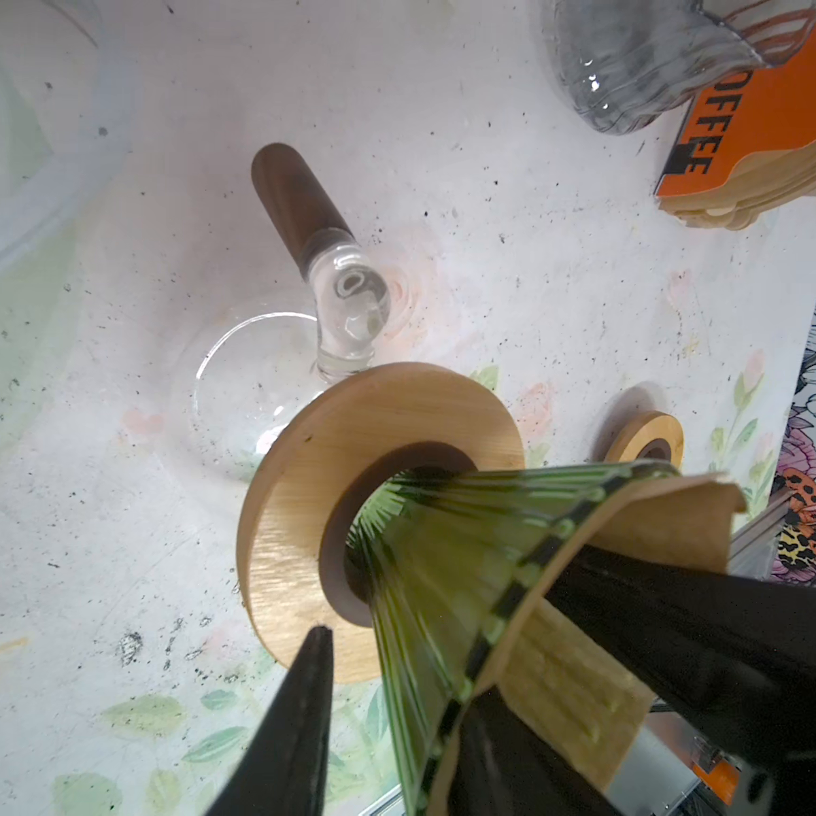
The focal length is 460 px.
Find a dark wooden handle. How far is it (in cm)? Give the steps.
Pixel: (302, 211)
Opposite edges: (268, 213), (318, 182)
Size in pixels = √((318 - 268)² + (213 - 182)²) = 59 px
True size ≈ 2.0 cm
Depth = focal length · true size / size in pixels = 460 · 2.0 / 59 = 15.6 cm
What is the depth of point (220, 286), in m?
0.212
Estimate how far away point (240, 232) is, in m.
0.210
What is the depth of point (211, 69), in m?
0.188
